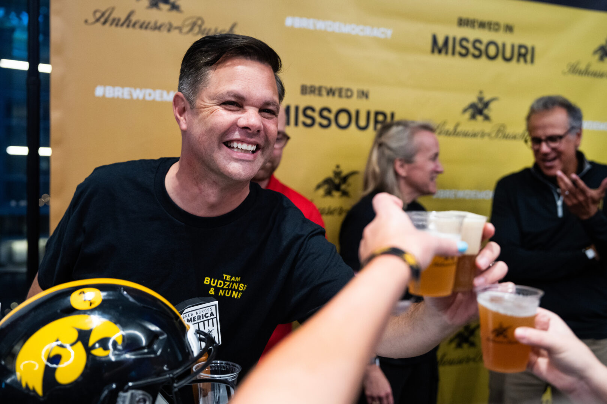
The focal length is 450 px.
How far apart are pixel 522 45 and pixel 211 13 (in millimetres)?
2428

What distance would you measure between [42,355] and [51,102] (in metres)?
2.07

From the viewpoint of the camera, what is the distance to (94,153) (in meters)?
2.67

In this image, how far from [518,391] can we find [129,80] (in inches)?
123

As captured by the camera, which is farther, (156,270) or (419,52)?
(419,52)

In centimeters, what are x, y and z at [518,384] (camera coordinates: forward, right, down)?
(291, 138, 118)

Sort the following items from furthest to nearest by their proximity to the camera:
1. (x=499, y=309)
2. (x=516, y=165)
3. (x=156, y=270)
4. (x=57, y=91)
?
(x=516, y=165)
(x=57, y=91)
(x=156, y=270)
(x=499, y=309)

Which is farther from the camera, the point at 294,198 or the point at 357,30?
the point at 357,30

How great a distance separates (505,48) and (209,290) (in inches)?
123

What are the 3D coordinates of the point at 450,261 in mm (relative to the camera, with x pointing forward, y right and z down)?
(1054, 343, 139)

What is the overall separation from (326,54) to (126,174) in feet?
6.02

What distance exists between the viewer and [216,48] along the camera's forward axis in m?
1.69

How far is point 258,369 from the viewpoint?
0.75 m

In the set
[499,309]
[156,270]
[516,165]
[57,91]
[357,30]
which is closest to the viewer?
[499,309]

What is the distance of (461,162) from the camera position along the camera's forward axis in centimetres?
354

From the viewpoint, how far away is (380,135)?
3.14 m

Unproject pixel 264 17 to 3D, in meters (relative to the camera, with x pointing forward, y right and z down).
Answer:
(2.92, -0.25, -1.20)

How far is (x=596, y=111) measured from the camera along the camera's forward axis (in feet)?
12.4

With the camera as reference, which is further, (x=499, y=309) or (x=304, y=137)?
(x=304, y=137)

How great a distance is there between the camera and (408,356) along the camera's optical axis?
4.54 feet

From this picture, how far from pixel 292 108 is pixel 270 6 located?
661mm

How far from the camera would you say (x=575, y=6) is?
3623mm

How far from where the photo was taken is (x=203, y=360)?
3.99 feet
